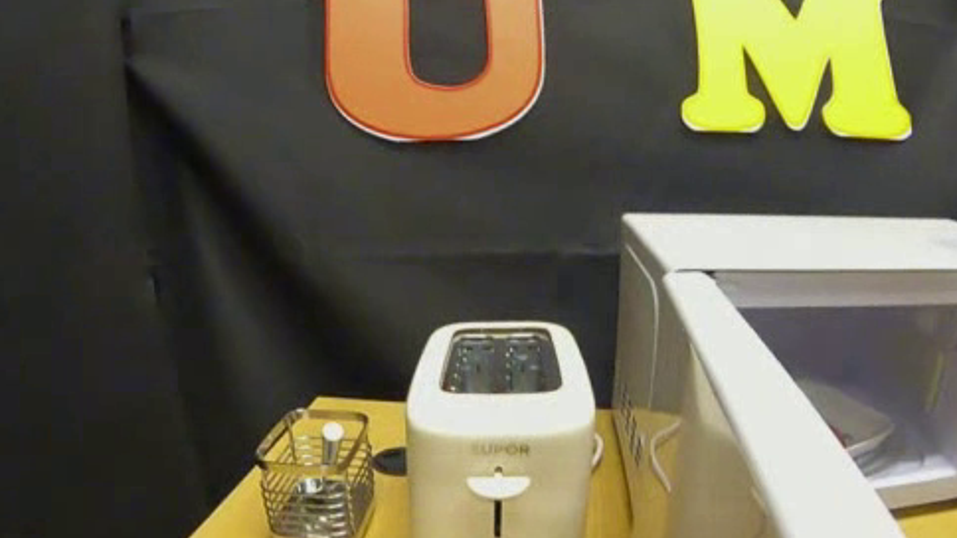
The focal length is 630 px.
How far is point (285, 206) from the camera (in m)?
0.76
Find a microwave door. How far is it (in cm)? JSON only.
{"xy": [817, 517], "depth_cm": 11.5}
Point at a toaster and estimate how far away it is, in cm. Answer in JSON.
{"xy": [499, 455], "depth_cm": 36.0}
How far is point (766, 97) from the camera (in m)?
0.68
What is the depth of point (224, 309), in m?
0.80
